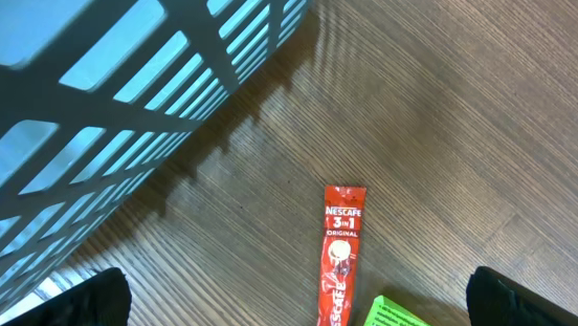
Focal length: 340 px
Q1. What depth does the camera see pixel 457,72 at? Use a full sentence.
A1. Pixel 457,72 lies at roughly 29.1cm from the camera.

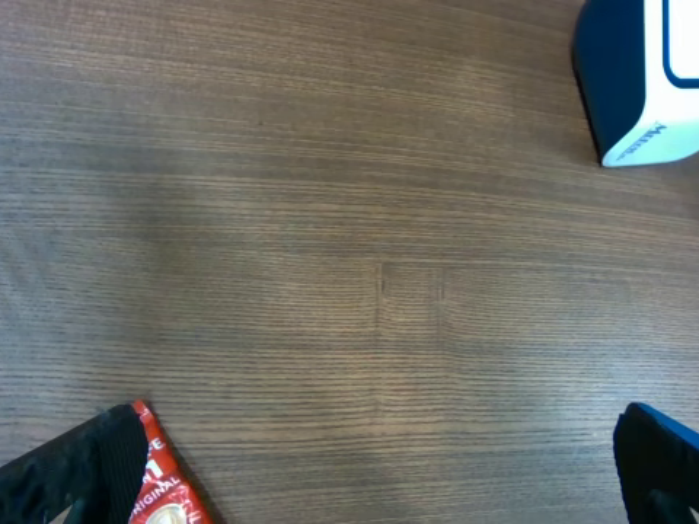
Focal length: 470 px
Q2. What depth does the camera see pixel 134,144 at? Use a full sentence.
A2. Pixel 134,144 lies at roughly 25.7cm from the camera.

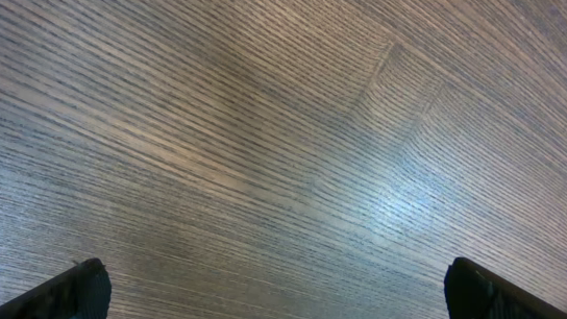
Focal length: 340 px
Q3. What depth does the camera see pixel 141,71 at? Use a full sentence.
A3. Pixel 141,71 lies at roughly 12.9cm from the camera.

